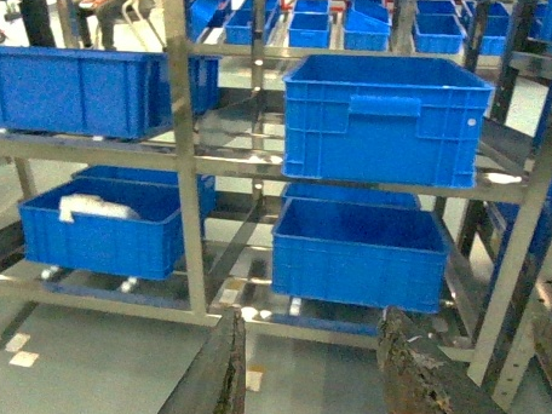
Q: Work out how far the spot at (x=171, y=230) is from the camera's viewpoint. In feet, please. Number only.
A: 4.1
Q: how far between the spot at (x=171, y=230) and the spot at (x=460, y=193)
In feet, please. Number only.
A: 2.4
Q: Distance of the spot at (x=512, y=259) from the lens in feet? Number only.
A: 3.1
